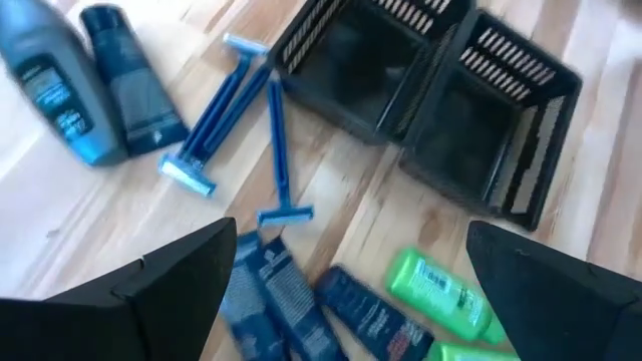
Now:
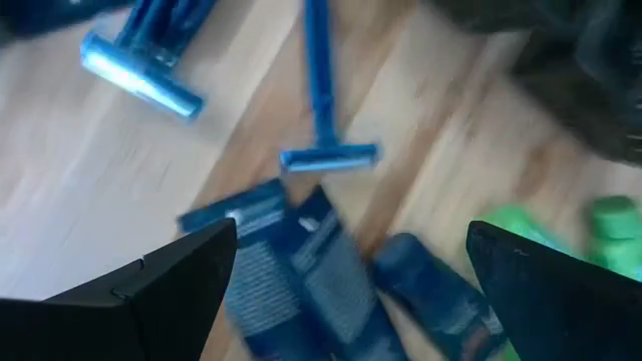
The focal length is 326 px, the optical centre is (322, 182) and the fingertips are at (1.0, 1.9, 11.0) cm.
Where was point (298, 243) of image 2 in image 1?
[263, 264]
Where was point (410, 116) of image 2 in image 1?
[340, 192]
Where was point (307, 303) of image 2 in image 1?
[268, 300]
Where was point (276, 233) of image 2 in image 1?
[251, 259]
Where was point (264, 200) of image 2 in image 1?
[247, 242]
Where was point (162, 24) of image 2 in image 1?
[198, 148]
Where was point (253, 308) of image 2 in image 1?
[235, 305]
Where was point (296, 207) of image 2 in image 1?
[264, 245]
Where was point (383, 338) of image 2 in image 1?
[320, 329]
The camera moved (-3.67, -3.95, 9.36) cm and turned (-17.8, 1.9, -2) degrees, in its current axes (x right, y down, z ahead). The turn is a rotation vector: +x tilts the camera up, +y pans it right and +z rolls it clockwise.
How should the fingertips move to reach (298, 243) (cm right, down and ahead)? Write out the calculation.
Same point in image 1: (263, 264)
Lens distortion: small
Corrected for the turn = (263, 264) rotated by (17.8, -1.9, 2) degrees = (252, 159)
Disparity in y = 159 - 243 = -84 px
Pixels from centre = 159 - 182 = -23 px
Depth = (focal length * move down - pixels from centre * move ahead) / disparity = (326 * (-3.95) - (-23) * 9.36) / (-84) = (-1287.7 - (-215.28)) / (-84) = -1072.42 / (-84) = 12.8 cm
Right of the camera = (x - centre x) * depth / focal length = (298 - 322) * 12.8 / 326 = -0.9 cm
Down from the camera = (y - centre y) * depth / focal length = (243 - 182) * 12.8 / 326 = 2.4 cm
Offset = (right, down, depth) - fingertips = (-0.9, 2.4, 12.8) - (1.0, 1.9, 11.0) = (-1.9, 0.5, 1.8) cm
Would closing now pinch that exact spot? no
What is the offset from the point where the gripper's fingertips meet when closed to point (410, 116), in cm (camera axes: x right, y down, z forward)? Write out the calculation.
Same point in image 1: (340, 192)
Lens distortion: small
Corrected for the turn = (340, 192) rotated by (17.8, -1.9, 2) degrees = (331, 89)
Disparity in x = 331 - 410 = -79 px
Pixels from centre = 331 - 322 = 9 px
Depth = (focal length * move right - pixels from centre * move ahead) / disparity = (326 * (-3.67) - 9 * 9.36) / (-79) = (-1196.42 - 84.24) / (-79) = -1280.66 / (-79) = 16.2 cm
Right of the camera = (x - centre x) * depth / focal length = (410 - 322) * 16.2 / 326 = 4.4 cm
Down from the camera = (y - centre y) * depth / focal length = (116 - 182) * 16.2 / 326 = -3.3 cm
Offset = (right, down, depth) - fingertips = (4.4, -3.3, 16.2) - (1.0, 1.9, 11.0) = (3.4, -5.2, 5.2) cm
Would closing now pinch that exact spot? no
